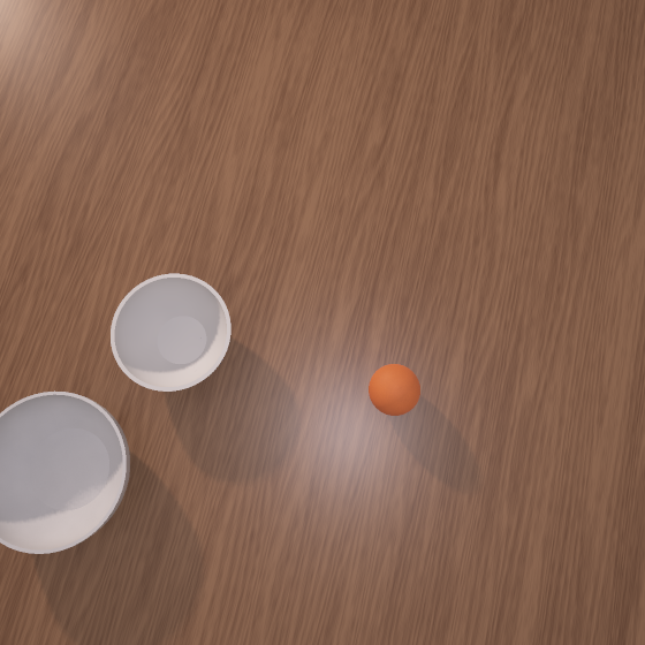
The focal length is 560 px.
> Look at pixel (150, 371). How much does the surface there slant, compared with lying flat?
54°.
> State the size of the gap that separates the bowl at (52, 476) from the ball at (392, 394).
18.4 centimetres.
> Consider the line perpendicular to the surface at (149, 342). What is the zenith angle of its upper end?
45°.
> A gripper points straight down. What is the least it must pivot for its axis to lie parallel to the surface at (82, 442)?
90°.
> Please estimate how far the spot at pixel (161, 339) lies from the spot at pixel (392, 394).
19.3 centimetres.
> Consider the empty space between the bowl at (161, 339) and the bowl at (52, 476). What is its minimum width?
2.9 centimetres.
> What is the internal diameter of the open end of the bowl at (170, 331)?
8.6 centimetres.
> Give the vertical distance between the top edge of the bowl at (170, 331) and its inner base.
3.4 centimetres.
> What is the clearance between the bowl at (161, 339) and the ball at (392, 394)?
11.2 centimetres.
